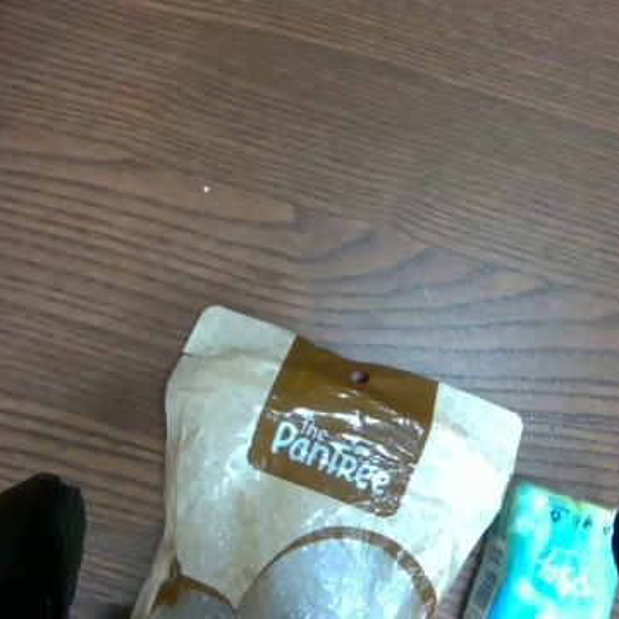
A crop window starts centred on the image; to move it farther from the barcode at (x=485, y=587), should it slide left or right?
Answer: left
Would pushing the barcode toward the gripper mean moving it rightward in the camera's view?
Answer: no
